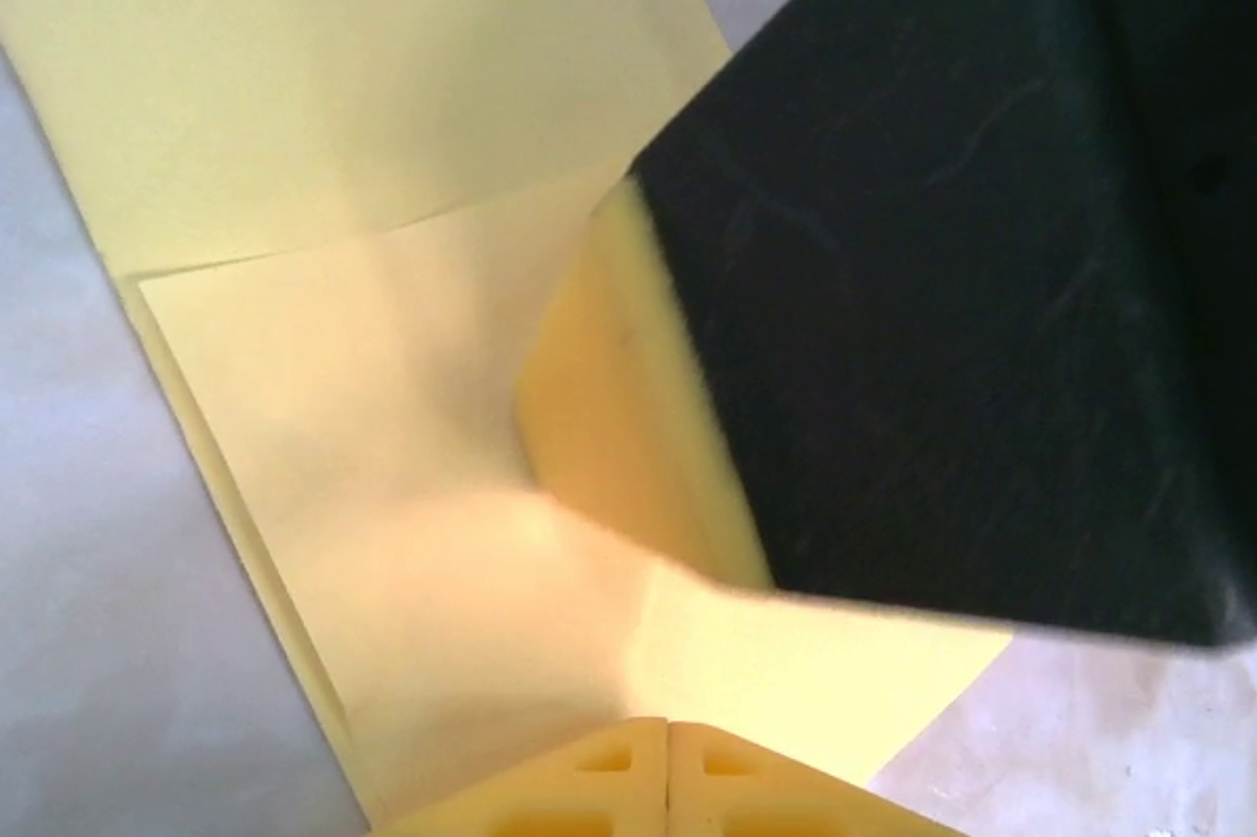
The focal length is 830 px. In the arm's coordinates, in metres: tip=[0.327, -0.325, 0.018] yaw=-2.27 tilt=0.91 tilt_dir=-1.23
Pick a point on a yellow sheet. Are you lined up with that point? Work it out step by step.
Yellow sheet: pixel (249, 102)
Where the gripper would land if it went straight down: (641, 762)
Gap right in the image ≈ -0.052 m
Gap up in the image ≈ 0.071 m
Image right, in the arm's axes = (cos(yaw), sin(yaw)) = (cos(-2.27), sin(-2.27)) = (-0.644, -0.765)
Image up, in the arm's axes = (-sin(yaw), cos(yaw)) = (0.765, -0.644)
Move = gap right × image right + gap up × image up = -0.052 × (-0.644, -0.765) + 0.071 × (0.765, -0.644) = (0.088, -0.006) m
Goal = tip + move = (0.327, -0.325) + (0.088, -0.006) = (0.415, -0.331) m
Distance to move = √(0.088² + (-0.006)²) = 0.088 m
Lined up (within 0.02 m)? 0.088 ≥ 0.02, so no
